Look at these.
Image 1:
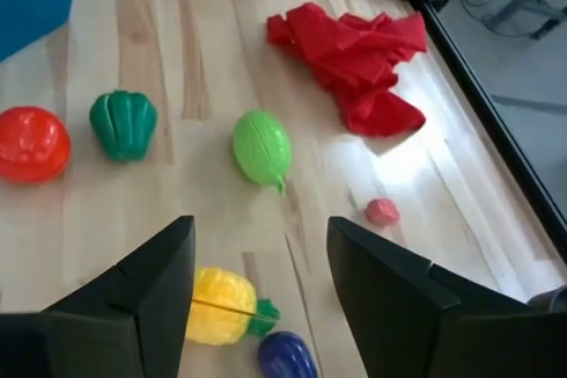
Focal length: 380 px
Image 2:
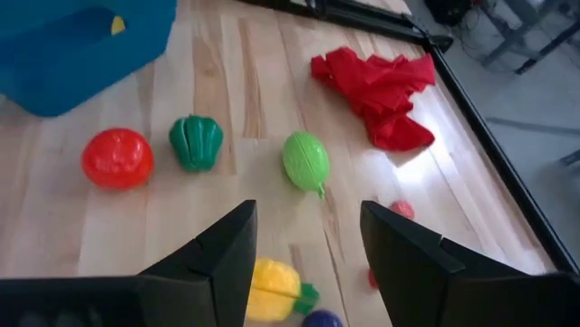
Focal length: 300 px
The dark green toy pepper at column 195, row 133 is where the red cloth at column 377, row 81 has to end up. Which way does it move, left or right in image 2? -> left
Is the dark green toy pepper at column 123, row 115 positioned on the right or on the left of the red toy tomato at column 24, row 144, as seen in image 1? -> right
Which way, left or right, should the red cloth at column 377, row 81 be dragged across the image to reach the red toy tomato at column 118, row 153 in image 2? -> left
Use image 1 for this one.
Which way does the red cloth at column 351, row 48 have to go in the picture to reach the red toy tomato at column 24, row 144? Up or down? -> down
